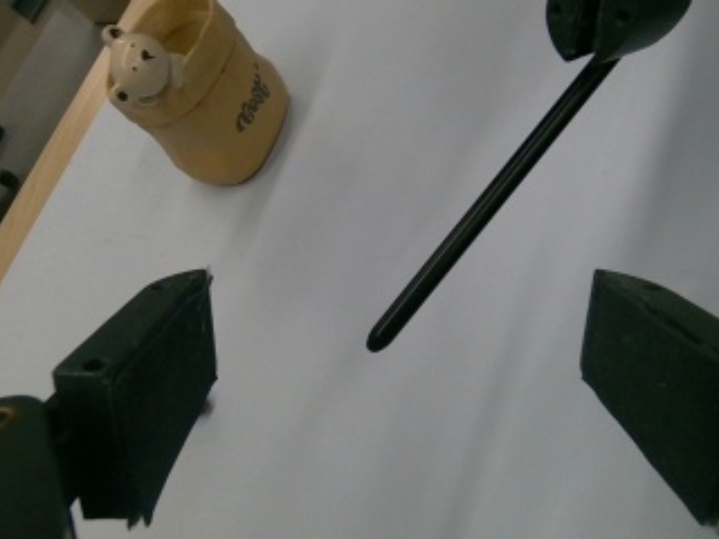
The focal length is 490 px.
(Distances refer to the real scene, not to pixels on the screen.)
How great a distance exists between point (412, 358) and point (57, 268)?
280 mm

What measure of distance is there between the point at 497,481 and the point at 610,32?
152 mm

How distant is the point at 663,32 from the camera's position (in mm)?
113

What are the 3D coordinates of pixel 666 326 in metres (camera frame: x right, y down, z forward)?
(0.047, 0.009, 0.076)

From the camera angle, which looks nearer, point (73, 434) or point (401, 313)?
point (73, 434)

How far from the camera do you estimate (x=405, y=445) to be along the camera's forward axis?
7.99 inches

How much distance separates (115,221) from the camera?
0.340 meters

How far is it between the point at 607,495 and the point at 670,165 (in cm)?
13.0

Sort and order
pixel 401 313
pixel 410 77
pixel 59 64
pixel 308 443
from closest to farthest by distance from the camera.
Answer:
pixel 401 313, pixel 308 443, pixel 410 77, pixel 59 64

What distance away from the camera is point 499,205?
0.387ft

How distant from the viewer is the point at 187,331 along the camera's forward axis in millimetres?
86

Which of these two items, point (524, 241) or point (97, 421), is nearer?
point (97, 421)

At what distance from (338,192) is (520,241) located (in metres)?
0.101

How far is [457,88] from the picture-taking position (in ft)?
0.843

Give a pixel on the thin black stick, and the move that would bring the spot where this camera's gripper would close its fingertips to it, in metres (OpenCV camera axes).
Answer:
(484, 214), offset (0.022, -0.020, 0.003)

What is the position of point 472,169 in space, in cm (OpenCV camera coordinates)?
(5.4, -4.8, 23.6)

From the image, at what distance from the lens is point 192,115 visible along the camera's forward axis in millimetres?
250

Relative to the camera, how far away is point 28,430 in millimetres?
59
